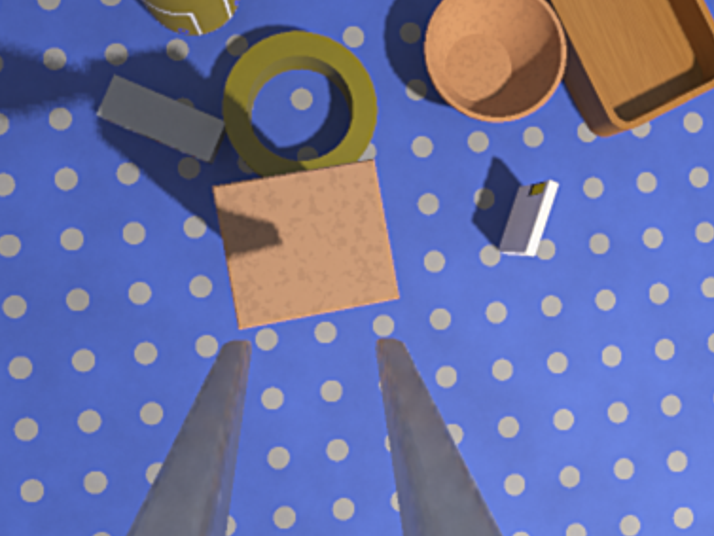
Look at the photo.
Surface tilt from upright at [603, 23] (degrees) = 90
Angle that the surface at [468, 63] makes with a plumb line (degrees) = 90
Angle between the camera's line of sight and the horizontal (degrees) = 81
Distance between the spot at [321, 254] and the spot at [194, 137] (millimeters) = 194
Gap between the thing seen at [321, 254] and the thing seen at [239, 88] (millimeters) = 13
